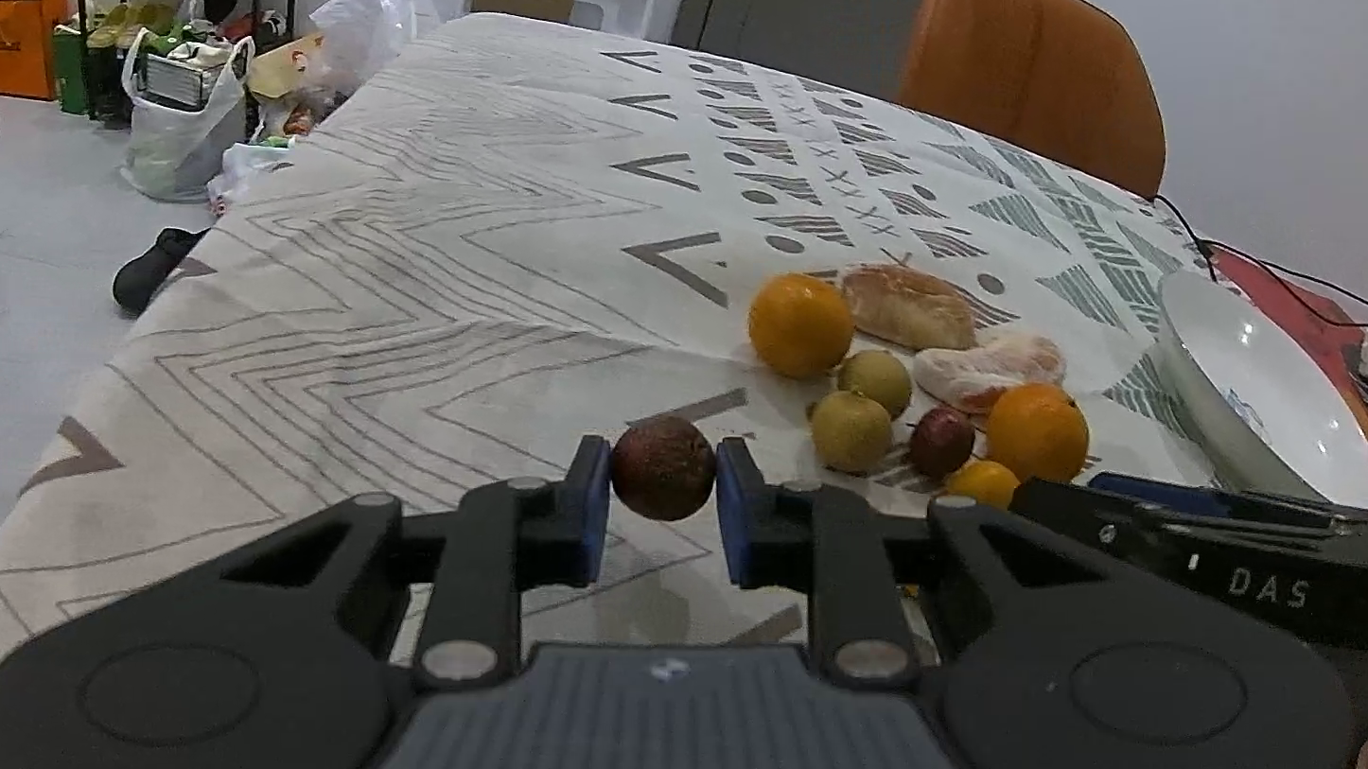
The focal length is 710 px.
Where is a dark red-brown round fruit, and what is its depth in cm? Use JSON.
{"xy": [662, 467], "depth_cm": 13.3}
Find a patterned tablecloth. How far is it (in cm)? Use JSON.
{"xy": [447, 243], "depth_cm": 25.9}
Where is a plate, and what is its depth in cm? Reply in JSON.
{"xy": [1261, 394], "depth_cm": 33.4}
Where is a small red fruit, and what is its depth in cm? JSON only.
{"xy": [941, 442], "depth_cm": 22.1}
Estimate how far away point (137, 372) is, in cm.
16.8
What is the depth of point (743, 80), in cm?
49.8
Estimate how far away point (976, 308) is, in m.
0.322
